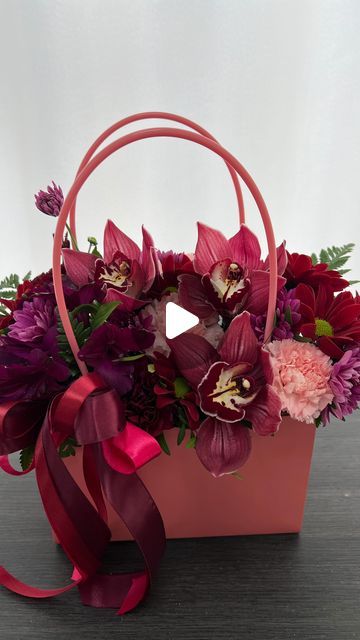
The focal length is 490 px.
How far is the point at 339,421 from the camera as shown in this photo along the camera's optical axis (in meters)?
0.79

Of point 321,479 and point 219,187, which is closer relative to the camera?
point 321,479

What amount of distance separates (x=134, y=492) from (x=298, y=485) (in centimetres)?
20

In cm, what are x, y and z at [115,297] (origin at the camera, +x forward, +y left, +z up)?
(50, 7, 2)

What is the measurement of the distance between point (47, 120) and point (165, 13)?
0.38 metres

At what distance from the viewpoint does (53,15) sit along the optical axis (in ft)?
3.69

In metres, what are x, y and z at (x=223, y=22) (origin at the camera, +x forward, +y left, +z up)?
(1.13, -0.10, 0.69)

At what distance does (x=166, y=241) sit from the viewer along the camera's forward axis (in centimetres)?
134

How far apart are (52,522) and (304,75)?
115cm

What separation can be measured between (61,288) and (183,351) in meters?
0.13

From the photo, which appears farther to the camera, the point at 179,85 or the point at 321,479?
the point at 179,85

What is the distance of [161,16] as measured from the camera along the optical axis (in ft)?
3.71

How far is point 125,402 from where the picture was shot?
50cm

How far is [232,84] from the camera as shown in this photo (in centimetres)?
119

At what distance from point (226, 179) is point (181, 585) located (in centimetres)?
101

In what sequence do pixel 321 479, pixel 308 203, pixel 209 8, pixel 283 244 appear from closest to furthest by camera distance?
1. pixel 283 244
2. pixel 321 479
3. pixel 209 8
4. pixel 308 203

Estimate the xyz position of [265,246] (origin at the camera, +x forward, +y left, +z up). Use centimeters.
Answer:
(134, -24, 20)

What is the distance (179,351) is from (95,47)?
98cm

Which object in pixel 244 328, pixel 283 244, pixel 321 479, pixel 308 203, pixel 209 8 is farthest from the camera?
pixel 308 203

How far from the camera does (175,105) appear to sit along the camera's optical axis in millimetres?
1202

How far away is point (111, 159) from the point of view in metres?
1.25

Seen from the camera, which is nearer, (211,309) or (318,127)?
(211,309)

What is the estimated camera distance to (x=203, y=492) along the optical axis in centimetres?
56
